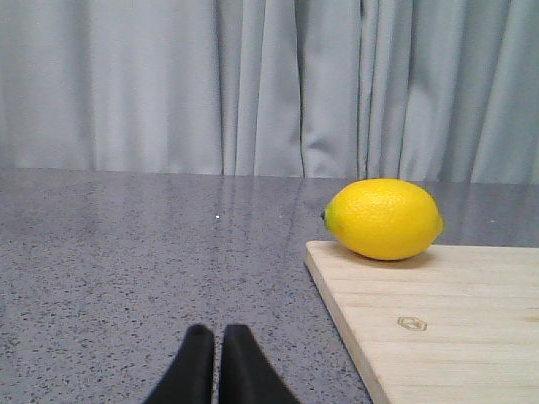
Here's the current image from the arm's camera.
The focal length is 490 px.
> Of two statements, 'the board at x=437, y=325 is left of the centre' and 'the board at x=437, y=325 is right of the centre', which is true, the first or the second?
the second
> To push the lemon off the nearer of the photo's left and right edges, which side of it do I poke, right or left?
left
